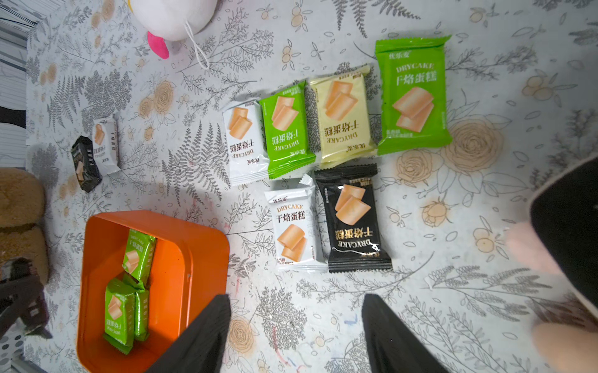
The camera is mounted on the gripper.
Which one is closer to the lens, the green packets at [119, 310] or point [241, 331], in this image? point [241, 331]
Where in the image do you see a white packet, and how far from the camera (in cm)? [294, 226], 20 cm
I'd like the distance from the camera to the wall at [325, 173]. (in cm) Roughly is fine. Wall not visible
